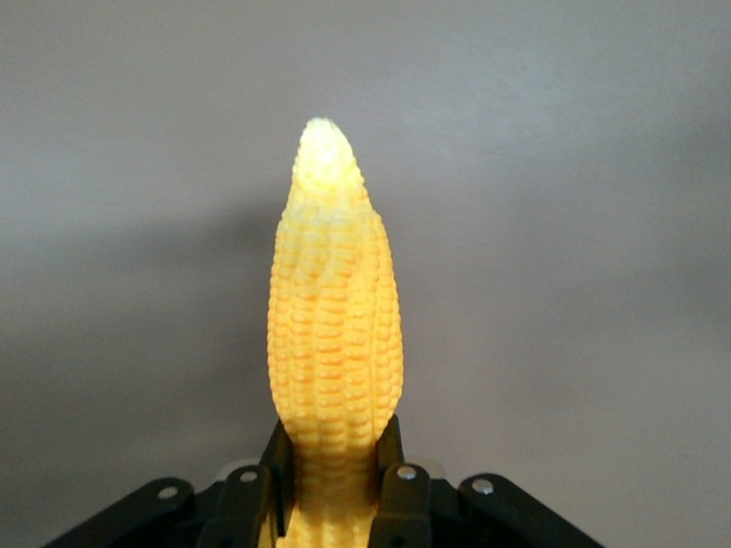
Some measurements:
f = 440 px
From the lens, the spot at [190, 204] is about 0.282m away.
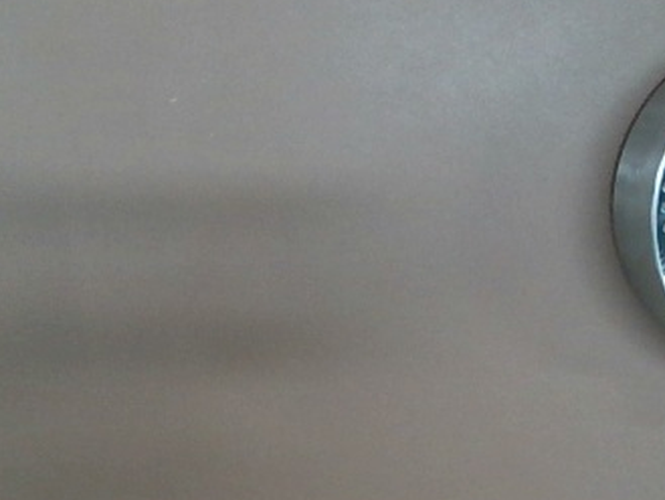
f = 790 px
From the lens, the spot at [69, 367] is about 0.574m away.
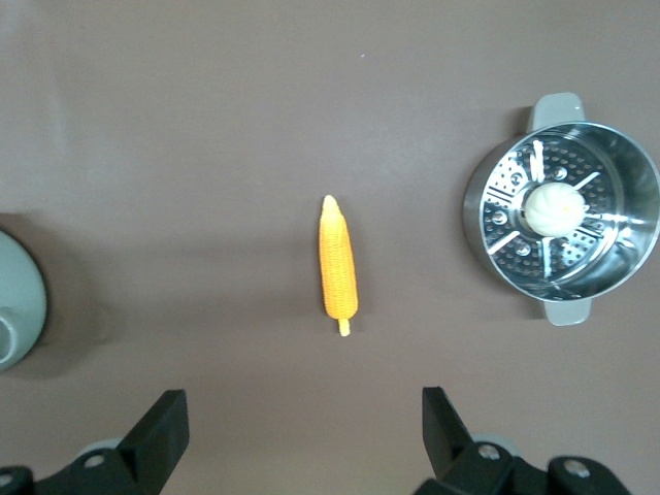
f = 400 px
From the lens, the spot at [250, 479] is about 0.671m away.
